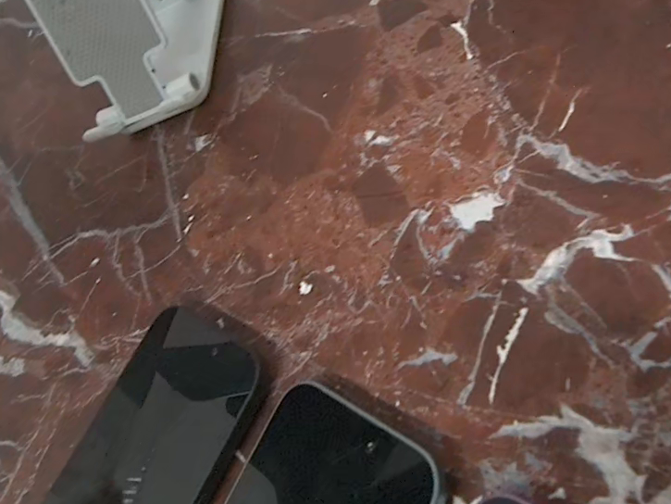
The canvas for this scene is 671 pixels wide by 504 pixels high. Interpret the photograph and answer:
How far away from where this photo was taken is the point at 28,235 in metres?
0.396

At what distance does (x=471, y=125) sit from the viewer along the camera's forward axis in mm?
264

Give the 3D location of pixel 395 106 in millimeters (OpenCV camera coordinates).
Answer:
(29, -66, 292)

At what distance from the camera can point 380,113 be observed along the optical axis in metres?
0.295

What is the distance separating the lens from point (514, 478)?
0.656 ft

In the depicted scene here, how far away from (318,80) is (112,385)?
0.166 meters

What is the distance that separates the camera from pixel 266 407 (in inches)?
10.22

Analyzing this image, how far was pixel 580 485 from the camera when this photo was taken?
189mm

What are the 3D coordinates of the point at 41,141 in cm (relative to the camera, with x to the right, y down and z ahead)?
(-19.4, -7.3, 44.2)

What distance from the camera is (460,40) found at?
11.38 inches

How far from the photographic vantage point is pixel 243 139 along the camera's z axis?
0.337m

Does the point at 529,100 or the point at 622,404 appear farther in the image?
the point at 529,100

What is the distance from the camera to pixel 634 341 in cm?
19.5

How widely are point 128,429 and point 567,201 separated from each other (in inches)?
7.67

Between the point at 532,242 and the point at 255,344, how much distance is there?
121mm

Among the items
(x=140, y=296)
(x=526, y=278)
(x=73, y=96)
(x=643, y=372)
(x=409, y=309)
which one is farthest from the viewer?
(x=73, y=96)

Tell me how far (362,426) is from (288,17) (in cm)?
23.9

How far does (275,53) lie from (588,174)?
7.93 inches

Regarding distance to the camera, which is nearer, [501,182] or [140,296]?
[501,182]

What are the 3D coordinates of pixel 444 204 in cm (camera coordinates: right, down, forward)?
(4.6, -1.9, 25.4)

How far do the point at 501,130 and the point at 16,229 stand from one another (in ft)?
0.990

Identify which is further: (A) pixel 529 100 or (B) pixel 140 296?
(B) pixel 140 296

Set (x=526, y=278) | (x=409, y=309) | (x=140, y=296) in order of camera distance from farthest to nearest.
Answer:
(x=140, y=296)
(x=409, y=309)
(x=526, y=278)
